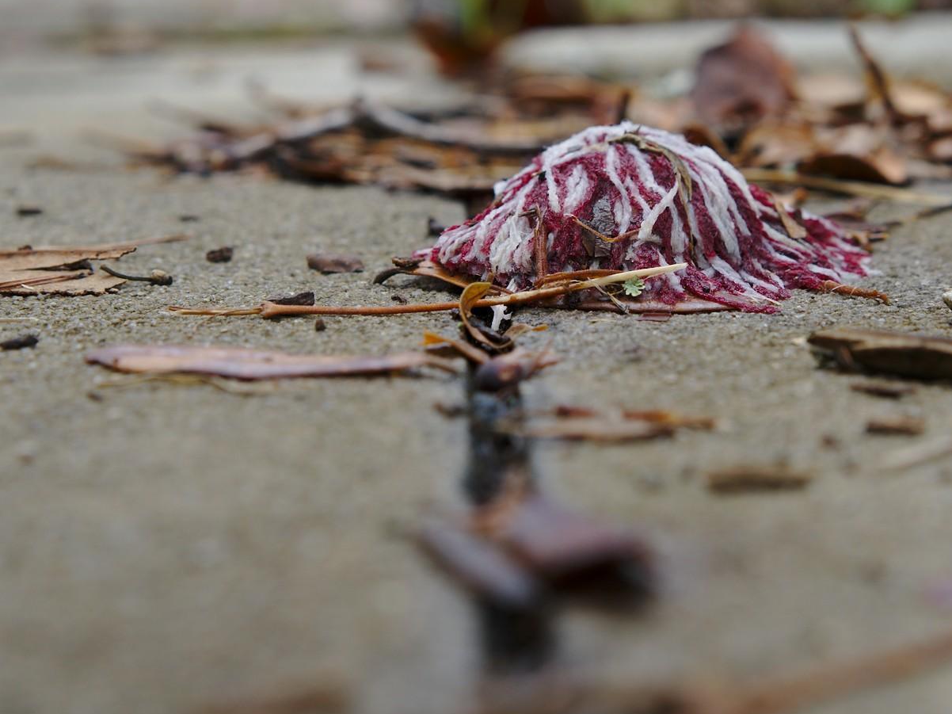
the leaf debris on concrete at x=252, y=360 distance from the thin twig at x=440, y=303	0.04 meters
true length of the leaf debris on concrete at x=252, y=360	0.05 meters
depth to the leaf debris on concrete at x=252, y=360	0.25 meters
